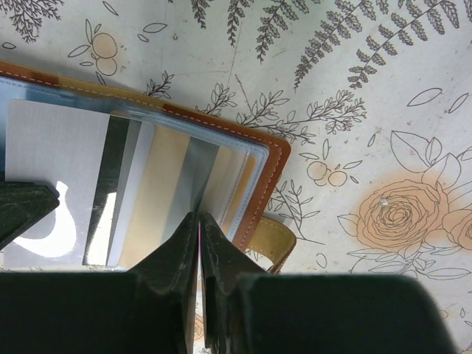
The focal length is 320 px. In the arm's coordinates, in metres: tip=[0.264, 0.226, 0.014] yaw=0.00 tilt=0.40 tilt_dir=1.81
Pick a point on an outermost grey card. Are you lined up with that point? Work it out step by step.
Outermost grey card: at (55, 133)
Where the gripper would land: (201, 206)
Offset right in the picture ≈ -0.057 m
Offset up in the picture ≈ 0.044 m
Picture right, in the arm's axes = (cos(yaw), sin(yaw)) = (cos(0.00), sin(0.00)) = (1.000, 0.000)
Picture up, in the arm's axes = (-sin(yaw), cos(yaw)) = (0.000, 1.000)
Move = offset right × picture right + offset up × picture up = -0.057 × (1.000, 0.000) + 0.044 × (0.000, 1.000) = (-0.057, 0.044) m
New position = tip + move = (0.264, 0.226) + (-0.057, 0.044) = (0.207, 0.270) m
Length of the move = √((-0.057)² + 0.044²) = 0.072 m
Lined up (within 0.02 m)? 0.072 ≥ 0.02, so no
